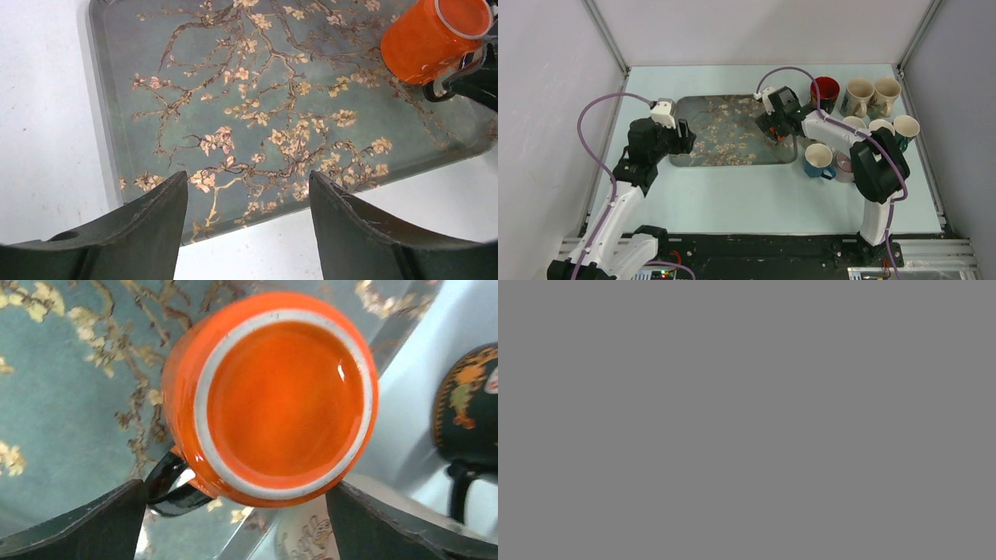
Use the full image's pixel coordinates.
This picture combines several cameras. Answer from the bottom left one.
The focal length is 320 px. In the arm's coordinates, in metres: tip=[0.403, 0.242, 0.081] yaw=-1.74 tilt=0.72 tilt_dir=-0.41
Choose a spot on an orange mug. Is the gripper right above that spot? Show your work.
Orange mug: at (279, 397)
Going straight down, the gripper lands at: (235, 485)
Error right in the image ≈ 0.011 m
Error up in the image ≈ 0.040 m
Image right, in the arm's axes = (cos(yaw), sin(yaw)) = (cos(-1.74), sin(-1.74)) = (-0.168, -0.986)
Image up, in the arm's axes = (-sin(yaw), cos(yaw)) = (0.986, -0.168)
Move = error right × image right + error up × image up = 0.011 × (-0.168, -0.986) + 0.040 × (0.986, -0.168) = (0.038, -0.018) m
Target = tip + move = (0.403, 0.242) + (0.038, -0.018) = (0.441, 0.224) m
Length of the move = √(0.038² + (-0.018)²) = 0.042 m
Lined up (within 0.02 m)? 0.042 ≥ 0.02, so no
